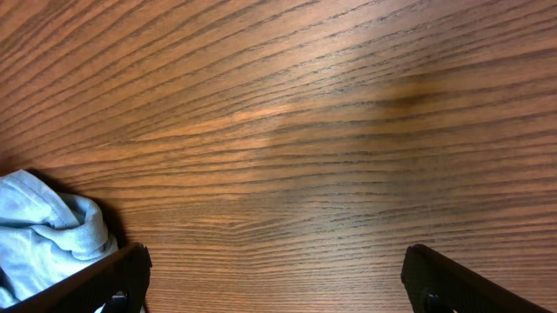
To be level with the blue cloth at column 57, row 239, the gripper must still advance 3.5 in.
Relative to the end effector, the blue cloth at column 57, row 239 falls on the left.
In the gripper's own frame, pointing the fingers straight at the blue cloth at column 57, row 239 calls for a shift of 6.4 in to the left and 2.8 in down.
